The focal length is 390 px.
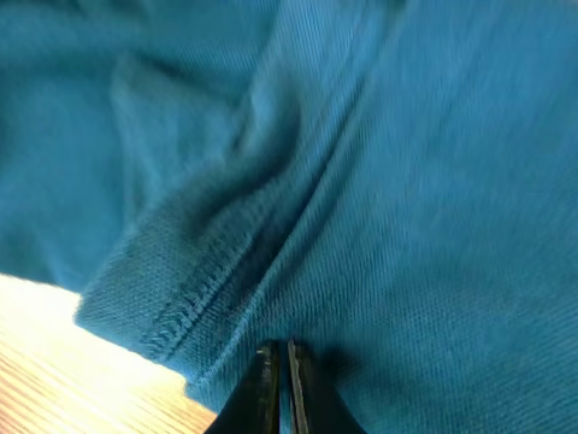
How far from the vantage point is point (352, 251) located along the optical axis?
12.4 cm

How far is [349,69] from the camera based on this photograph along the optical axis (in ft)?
0.420

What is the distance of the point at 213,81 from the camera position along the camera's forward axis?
145 mm

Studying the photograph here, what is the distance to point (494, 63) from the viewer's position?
0.120 m

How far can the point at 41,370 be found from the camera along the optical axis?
219 mm

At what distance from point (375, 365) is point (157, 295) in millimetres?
70

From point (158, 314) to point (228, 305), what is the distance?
0.021 metres

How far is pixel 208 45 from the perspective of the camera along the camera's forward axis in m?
0.144

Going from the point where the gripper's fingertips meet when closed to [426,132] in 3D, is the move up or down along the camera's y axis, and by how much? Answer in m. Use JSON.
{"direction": "up", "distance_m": 0.062}

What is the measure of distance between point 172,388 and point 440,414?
0.132m

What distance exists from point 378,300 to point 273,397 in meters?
0.063

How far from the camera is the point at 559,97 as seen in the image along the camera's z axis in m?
0.118

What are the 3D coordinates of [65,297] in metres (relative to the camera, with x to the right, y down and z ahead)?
(-0.115, 0.041, 0.200)

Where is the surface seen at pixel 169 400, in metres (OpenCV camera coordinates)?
(-0.060, 0.092, 0.195)

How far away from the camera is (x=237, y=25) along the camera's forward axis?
0.142m

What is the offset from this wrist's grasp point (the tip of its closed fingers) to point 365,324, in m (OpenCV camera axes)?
(0.023, -0.001, 0.026)

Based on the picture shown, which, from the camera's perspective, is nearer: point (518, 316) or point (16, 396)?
point (518, 316)

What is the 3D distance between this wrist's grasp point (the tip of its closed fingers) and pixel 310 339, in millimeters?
27

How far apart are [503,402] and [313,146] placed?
9.6 cm

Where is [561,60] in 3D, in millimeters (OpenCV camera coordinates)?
(83, -47, 117)

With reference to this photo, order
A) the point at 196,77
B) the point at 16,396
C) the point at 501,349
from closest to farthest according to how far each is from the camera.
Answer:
the point at 501,349 < the point at 196,77 < the point at 16,396

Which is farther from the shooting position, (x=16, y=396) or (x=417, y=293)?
(x=16, y=396)

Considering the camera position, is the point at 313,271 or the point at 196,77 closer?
the point at 313,271

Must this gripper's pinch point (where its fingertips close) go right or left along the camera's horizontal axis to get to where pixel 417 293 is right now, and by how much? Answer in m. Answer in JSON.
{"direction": "right", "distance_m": 0.039}

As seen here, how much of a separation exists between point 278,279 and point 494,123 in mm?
84

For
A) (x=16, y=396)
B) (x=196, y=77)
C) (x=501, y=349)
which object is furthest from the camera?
(x=16, y=396)

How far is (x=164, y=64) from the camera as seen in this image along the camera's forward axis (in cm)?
14.8
